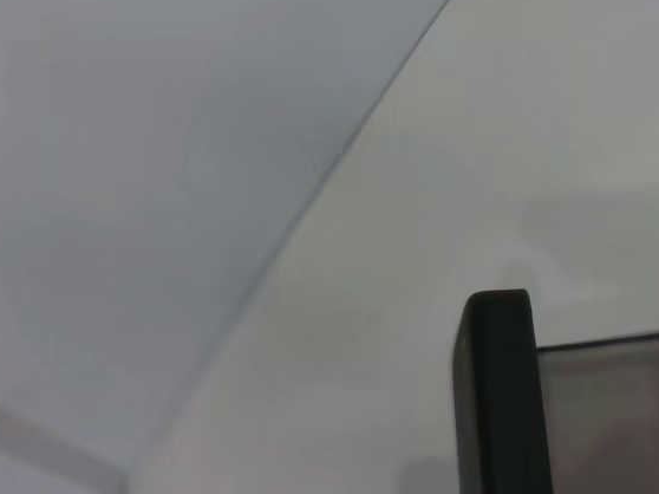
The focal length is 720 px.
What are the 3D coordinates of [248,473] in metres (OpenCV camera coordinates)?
(-0.053, 0.149, 0.475)

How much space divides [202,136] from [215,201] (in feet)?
0.16

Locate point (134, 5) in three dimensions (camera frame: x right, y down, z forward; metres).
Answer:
(-0.098, -0.121, 0.366)

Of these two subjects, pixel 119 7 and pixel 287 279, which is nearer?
pixel 119 7

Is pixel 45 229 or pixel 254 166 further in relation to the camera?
pixel 254 166

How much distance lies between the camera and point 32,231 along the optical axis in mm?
379

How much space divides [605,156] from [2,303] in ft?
1.22

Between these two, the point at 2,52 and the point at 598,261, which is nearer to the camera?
the point at 2,52

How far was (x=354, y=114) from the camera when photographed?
533mm

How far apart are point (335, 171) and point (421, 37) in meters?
0.12

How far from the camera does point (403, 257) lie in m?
0.51

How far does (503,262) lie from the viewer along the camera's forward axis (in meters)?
0.47

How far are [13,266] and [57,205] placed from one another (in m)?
0.04

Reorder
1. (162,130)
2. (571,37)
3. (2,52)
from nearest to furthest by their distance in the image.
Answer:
(2,52) → (162,130) → (571,37)

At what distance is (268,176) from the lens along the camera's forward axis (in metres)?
0.49

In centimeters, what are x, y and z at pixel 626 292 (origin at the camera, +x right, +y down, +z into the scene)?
(17.5, 2.7, 42.5)

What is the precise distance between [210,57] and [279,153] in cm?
9.6

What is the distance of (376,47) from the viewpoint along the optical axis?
52.3 centimetres

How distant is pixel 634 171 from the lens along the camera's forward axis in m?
0.46

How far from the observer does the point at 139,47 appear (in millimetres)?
378

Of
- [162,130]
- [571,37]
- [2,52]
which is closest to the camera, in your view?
[2,52]

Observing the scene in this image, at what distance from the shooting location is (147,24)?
375 millimetres

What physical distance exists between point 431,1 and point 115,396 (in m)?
0.36
